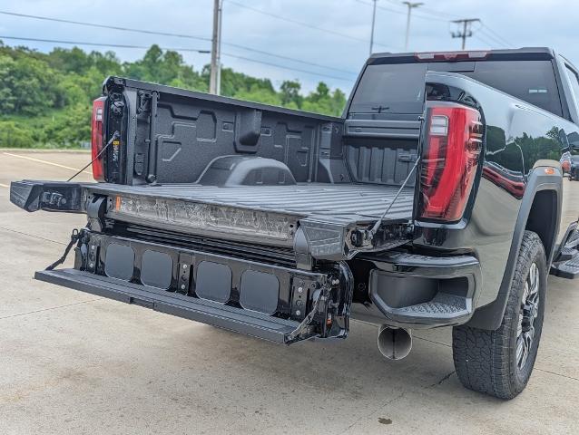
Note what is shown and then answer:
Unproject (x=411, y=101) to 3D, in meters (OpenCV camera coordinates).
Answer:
(1.09, -1.03, 5.73)

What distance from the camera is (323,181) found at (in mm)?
5348

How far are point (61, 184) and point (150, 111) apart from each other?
0.67 metres

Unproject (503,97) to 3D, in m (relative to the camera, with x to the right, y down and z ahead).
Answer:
(1.06, -0.60, 3.20)

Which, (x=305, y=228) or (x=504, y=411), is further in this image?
(x=504, y=411)

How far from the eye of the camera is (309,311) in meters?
2.82

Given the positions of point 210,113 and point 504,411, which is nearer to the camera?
point 504,411

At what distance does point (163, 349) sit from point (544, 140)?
2720 millimetres

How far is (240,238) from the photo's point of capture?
3062 millimetres

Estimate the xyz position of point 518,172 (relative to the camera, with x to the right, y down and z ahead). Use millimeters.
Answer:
(1170, -229, 3283)

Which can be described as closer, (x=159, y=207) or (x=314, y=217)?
(x=314, y=217)

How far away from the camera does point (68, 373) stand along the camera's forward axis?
3.78 m

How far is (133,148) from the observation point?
12.6 feet

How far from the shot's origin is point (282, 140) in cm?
486

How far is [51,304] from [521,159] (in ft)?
12.2

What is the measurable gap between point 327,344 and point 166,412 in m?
1.54

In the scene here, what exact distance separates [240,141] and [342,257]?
2.02m

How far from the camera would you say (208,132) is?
4.23m

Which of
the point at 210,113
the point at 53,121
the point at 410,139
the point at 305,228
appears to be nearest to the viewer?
the point at 305,228

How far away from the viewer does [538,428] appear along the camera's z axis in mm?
3381

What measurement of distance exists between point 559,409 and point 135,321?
2966 mm

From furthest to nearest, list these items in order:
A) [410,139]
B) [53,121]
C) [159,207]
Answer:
[53,121] → [410,139] → [159,207]

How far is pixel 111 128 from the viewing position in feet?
12.4
